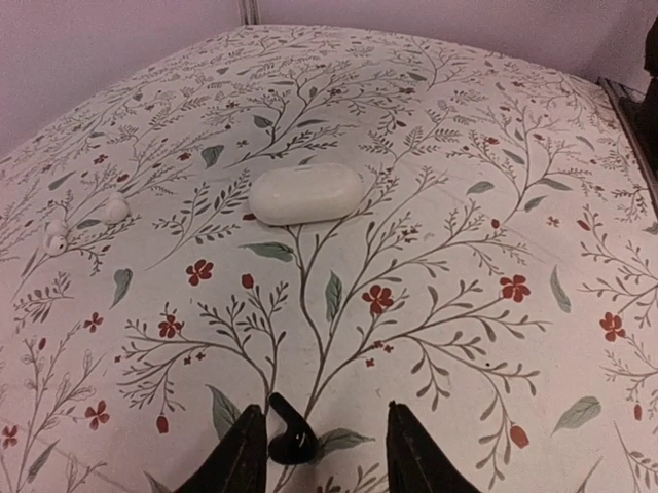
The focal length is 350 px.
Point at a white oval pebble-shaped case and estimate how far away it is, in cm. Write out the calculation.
Location: (319, 192)
Endpoints: (249, 200), (362, 188)
Size in the image = √((362 − 249)² + (200 − 188)²) = 114 px
Physical size ≈ 6.5 cm
Distance from the camera = focal length × physical size ÷ size in the image = 350 × 6.5 ÷ 114 = 20.0 cm
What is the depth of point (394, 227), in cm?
19.8
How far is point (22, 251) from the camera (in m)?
0.202
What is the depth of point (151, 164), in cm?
26.3
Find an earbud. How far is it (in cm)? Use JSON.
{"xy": [293, 447], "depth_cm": 11.7}
